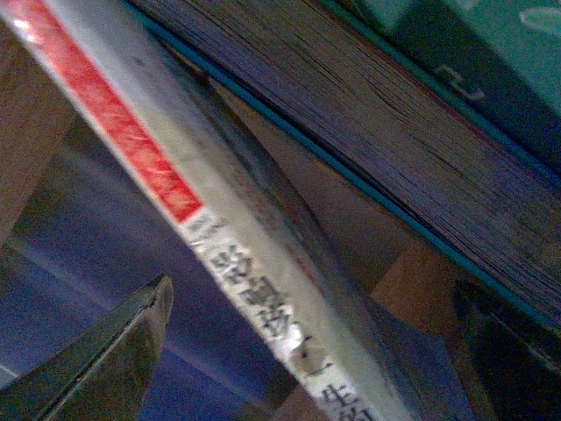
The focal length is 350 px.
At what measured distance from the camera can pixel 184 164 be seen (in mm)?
64

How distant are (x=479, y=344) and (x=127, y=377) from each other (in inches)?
3.39

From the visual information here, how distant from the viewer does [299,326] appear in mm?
63

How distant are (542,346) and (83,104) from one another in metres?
0.101

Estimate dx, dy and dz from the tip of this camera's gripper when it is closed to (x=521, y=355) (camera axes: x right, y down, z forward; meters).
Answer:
(0.043, 0.009, -0.026)

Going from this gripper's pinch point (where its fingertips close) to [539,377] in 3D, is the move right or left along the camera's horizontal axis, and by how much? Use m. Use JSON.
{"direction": "right", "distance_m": 0.044}

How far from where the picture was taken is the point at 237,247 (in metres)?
0.063

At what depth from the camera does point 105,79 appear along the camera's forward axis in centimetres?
6.2

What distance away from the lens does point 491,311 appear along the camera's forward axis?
0.276 ft

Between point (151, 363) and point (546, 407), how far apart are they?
0.089m

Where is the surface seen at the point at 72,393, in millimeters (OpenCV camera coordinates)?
(-37, 31, 61)

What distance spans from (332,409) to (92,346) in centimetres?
4.9

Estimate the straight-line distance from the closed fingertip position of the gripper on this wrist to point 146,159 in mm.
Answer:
60

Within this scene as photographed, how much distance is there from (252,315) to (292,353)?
0.40 inches

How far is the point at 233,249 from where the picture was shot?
63 millimetres

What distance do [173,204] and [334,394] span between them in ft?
0.149

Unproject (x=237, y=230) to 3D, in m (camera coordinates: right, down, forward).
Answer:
(-0.008, 0.003, 0.064)

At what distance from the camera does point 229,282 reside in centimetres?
6.3

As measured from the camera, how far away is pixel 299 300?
66mm

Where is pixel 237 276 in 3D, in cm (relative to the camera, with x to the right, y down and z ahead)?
(-0.8, 1.1, 6.3)

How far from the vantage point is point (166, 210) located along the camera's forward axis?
63 mm
